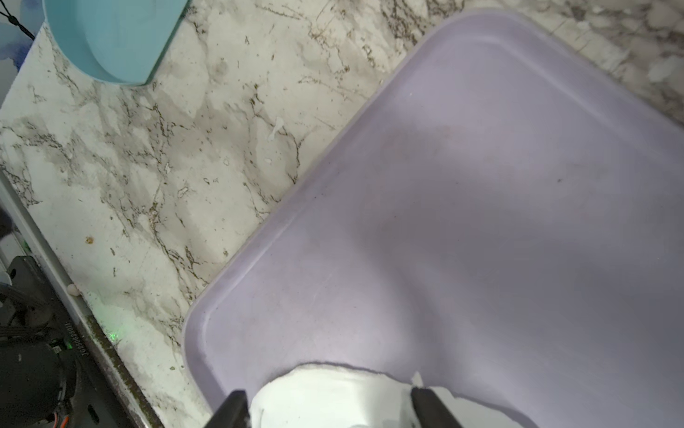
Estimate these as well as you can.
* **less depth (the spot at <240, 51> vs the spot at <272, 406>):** The spot at <272, 406>
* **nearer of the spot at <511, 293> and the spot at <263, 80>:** The spot at <511, 293>
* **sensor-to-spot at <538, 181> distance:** 16.4 cm
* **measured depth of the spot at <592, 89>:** 15.7 cm
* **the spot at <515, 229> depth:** 16.4 cm
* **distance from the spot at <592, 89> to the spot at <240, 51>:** 20.9 cm
